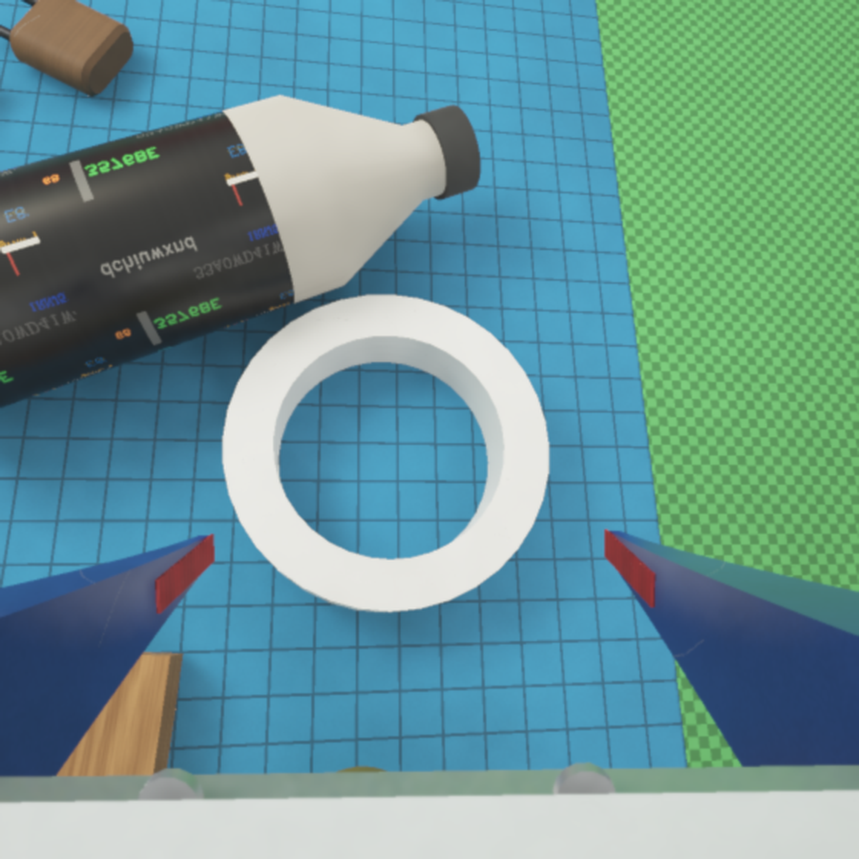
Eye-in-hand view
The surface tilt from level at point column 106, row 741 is 0 degrees.
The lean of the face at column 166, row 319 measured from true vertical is 15 degrees.
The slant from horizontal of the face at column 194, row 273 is 53 degrees.
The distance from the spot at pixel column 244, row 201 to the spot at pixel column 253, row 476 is 0.08 m.
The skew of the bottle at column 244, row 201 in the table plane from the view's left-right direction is 26 degrees.
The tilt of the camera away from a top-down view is 18 degrees.
